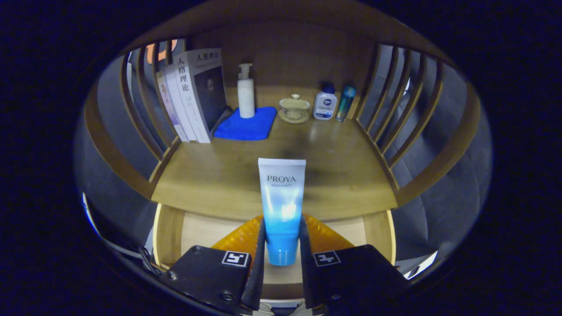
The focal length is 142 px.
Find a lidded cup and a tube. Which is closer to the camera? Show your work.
Lidded cup: at (294, 107), depth: about 33.3 cm
Tube: at (281, 206), depth: about 11.8 cm
Compare the depths: 11.8 < 33.3
Answer: tube
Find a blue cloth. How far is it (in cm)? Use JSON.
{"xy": [245, 125], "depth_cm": 34.0}
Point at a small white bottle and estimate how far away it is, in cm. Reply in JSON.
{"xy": [324, 103], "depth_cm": 35.3}
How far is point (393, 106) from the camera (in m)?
0.223
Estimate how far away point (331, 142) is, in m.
0.339
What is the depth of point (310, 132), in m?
0.364
